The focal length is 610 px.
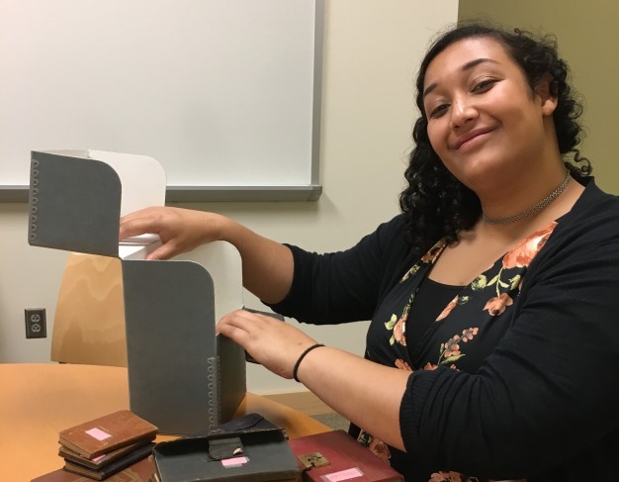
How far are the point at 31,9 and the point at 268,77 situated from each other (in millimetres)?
884

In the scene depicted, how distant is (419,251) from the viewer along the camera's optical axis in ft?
4.28

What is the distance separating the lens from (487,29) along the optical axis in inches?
44.7

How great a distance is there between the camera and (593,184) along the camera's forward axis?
1076 mm

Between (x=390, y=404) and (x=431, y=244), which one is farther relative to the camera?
(x=431, y=244)

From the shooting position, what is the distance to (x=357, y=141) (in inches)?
101

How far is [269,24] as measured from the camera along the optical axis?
238cm

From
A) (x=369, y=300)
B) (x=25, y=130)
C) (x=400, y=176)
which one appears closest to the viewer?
(x=369, y=300)

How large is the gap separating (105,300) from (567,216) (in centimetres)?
128

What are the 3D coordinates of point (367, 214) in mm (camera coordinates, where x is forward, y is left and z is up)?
(2625, -250, 115)

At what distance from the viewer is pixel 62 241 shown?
1.06 meters

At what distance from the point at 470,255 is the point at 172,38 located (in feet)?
5.25

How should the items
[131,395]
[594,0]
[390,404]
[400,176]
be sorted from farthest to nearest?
[594,0] → [400,176] → [131,395] → [390,404]

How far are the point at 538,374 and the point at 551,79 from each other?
1.92 ft

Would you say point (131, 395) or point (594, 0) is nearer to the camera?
point (131, 395)

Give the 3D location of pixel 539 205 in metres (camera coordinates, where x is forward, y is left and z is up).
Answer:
(1.08, -0.41, 0.06)

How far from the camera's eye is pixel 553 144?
1.11 meters

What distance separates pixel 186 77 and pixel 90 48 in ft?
1.17

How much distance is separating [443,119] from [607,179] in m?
3.17

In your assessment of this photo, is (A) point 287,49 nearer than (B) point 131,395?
No

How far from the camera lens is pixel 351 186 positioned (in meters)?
2.59

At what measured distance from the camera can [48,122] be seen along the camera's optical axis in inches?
88.4

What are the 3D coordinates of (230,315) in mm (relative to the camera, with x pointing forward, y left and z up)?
(1087, 140, -133)
